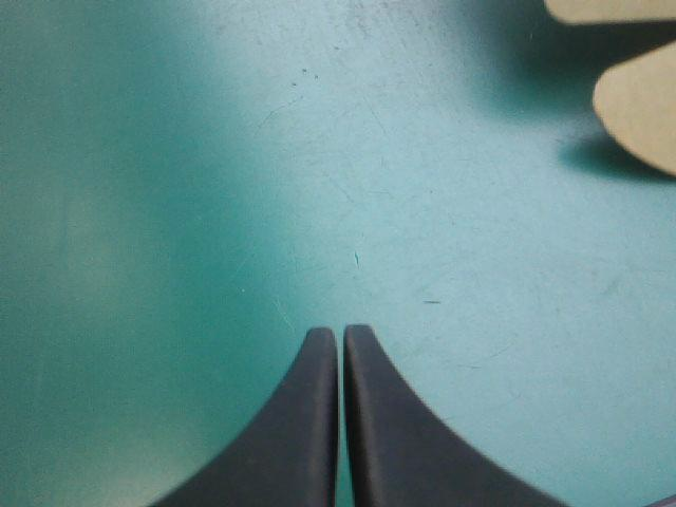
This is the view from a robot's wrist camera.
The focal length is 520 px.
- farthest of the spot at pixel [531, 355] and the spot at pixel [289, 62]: spot at pixel [289, 62]
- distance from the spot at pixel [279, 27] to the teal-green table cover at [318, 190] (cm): 13.9
